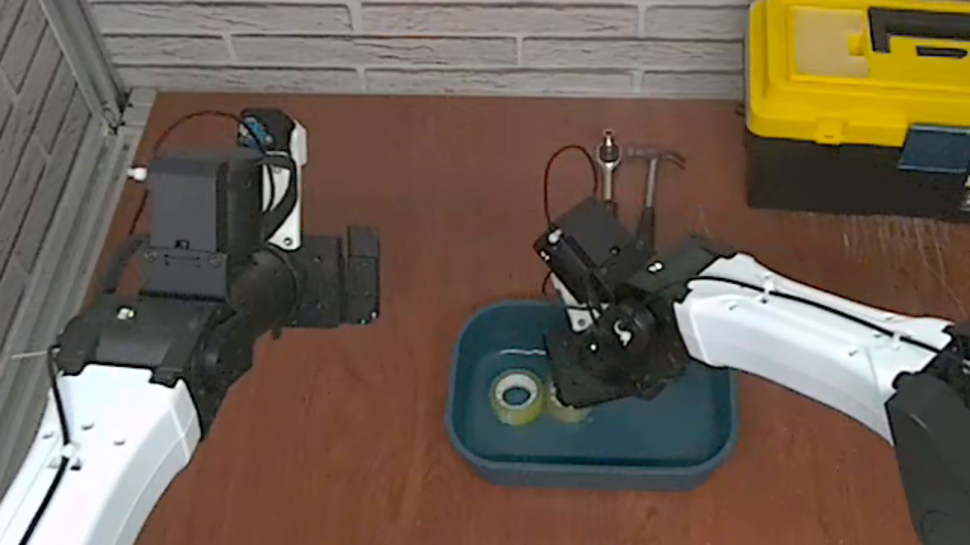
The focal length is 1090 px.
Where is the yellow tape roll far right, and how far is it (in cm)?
(517, 415), 98.1 cm
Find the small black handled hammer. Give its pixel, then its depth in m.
(656, 156), 1.175 m
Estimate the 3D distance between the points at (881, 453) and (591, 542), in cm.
27.0
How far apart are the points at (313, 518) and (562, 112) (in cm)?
52.5
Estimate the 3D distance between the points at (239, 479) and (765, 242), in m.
0.548
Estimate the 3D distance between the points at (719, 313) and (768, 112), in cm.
37.6
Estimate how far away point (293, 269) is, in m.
0.719
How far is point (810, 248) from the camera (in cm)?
110.9
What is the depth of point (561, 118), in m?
1.225
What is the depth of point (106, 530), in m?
0.487
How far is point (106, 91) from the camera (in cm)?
123.8
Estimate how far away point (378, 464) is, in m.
0.956
